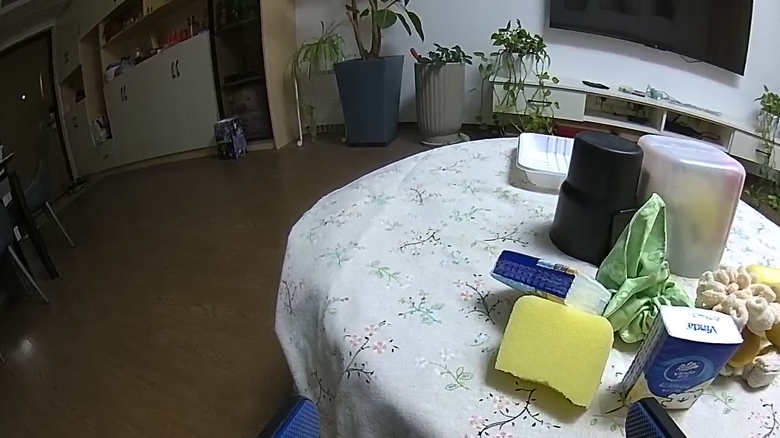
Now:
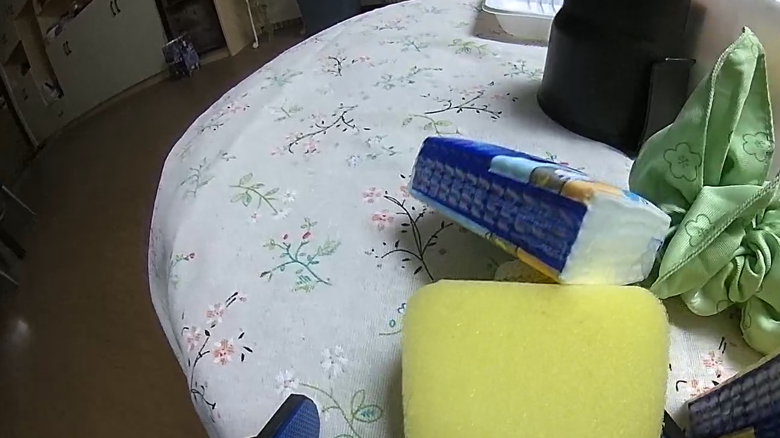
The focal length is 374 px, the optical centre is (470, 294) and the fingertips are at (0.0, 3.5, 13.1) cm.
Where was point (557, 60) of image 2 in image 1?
[561, 211]
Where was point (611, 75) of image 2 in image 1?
[590, 222]
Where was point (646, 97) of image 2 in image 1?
[610, 234]
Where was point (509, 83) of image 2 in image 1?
[533, 223]
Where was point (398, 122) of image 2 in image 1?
[468, 244]
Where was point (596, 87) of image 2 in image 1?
[583, 229]
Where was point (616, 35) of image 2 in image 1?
[594, 199]
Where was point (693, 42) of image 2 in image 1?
[642, 196]
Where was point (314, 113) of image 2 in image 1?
[413, 230]
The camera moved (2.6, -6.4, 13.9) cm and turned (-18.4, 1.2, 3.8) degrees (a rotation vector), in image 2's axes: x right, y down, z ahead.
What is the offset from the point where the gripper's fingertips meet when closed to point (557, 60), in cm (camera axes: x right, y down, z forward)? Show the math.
In image 1: (561, 211)
Lens distortion: too large to triangulate
Depth by eye ≈ 18.0 cm
Right of the camera ≈ 5.0 cm
Down from the camera ≈ -13.4 cm
From the fingertips = (right, down, depth) - fingertips = (5.0, -13.4, 18.0) - (0.0, 3.5, 13.1) = (5.0, -16.9, 4.9) cm
Would closing now pinch that exact spot? no
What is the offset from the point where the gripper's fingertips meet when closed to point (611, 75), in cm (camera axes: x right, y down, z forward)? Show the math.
In image 1: (590, 222)
Lens distortion: too large to triangulate
Depth by eye ≈ 16.2 cm
Right of the camera ≈ 7.4 cm
Down from the camera ≈ -11.5 cm
From the fingertips = (right, down, depth) - fingertips = (7.4, -11.5, 16.2) - (0.0, 3.5, 13.1) = (7.4, -15.0, 3.1) cm
Would closing now pinch that exact spot? no
